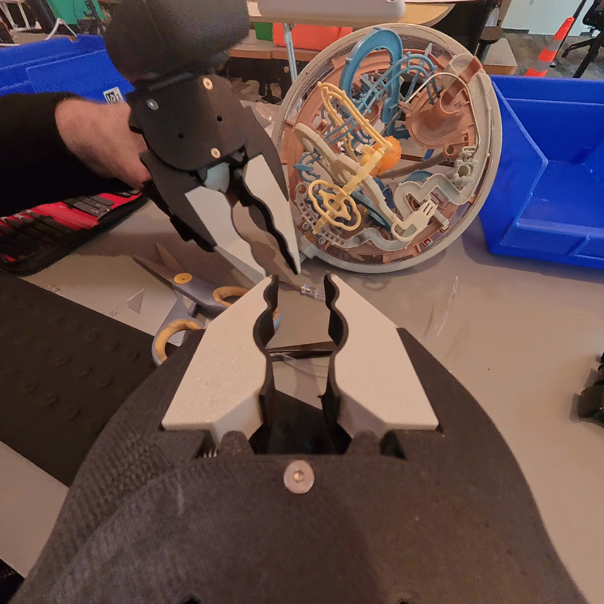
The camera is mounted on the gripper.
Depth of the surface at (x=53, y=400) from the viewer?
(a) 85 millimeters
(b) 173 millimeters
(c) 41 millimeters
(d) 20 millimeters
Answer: (b) 173 millimeters
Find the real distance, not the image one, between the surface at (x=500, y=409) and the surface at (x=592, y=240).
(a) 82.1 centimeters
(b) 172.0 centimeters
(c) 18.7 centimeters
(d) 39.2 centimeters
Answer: (c) 18.7 centimeters
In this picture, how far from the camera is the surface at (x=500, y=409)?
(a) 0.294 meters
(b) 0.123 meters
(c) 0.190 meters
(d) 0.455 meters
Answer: (c) 0.190 meters
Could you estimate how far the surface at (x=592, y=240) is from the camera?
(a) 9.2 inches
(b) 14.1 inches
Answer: (a) 9.2 inches
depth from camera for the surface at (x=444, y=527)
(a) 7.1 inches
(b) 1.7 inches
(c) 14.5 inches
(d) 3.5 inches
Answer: (b) 1.7 inches
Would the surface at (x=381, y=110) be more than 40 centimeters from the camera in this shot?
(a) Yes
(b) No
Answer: (b) No
